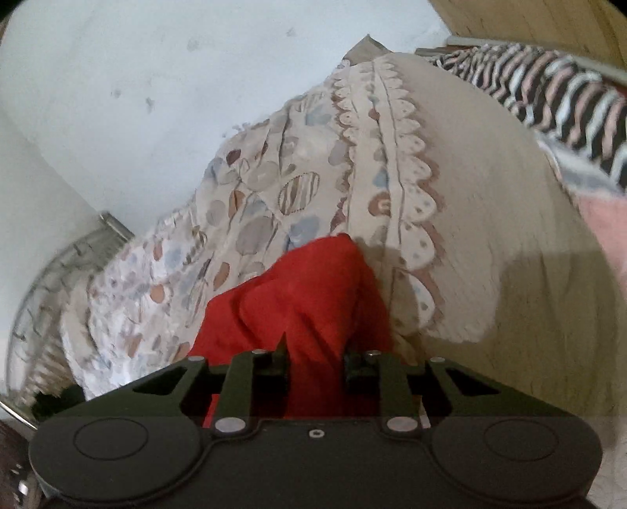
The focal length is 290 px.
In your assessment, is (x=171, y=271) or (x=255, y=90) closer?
(x=171, y=271)

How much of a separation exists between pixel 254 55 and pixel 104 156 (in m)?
1.163

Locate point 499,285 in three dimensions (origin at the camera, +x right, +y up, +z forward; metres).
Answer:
(0.107, -0.009, 0.149)

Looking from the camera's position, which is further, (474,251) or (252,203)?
(252,203)

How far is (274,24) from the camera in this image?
3.106 ft

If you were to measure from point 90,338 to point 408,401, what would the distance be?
1187 millimetres

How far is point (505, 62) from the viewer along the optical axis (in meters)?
0.300

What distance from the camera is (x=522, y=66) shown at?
10.48 inches

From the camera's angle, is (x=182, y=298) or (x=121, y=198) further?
(x=121, y=198)

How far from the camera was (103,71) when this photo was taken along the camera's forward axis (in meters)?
1.016

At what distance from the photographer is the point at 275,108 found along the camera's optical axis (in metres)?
1.252

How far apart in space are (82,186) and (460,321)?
2348mm

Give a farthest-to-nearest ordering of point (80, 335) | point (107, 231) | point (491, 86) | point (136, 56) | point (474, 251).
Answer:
1. point (107, 231)
2. point (136, 56)
3. point (80, 335)
4. point (491, 86)
5. point (474, 251)

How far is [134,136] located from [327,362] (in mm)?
1809

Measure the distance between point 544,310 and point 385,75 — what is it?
19.29 inches

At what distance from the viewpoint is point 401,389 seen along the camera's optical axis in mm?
71

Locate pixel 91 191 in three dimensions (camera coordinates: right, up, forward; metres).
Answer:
(-1.621, 0.566, 1.587)

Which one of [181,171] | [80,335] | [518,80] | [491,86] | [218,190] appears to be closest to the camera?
[518,80]

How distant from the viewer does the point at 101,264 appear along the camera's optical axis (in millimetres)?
1564

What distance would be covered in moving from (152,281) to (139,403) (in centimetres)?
70.8

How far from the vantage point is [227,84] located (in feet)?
3.809

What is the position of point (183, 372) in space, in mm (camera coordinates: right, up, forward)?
(-40, -31, 78)

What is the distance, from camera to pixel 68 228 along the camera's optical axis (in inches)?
56.78
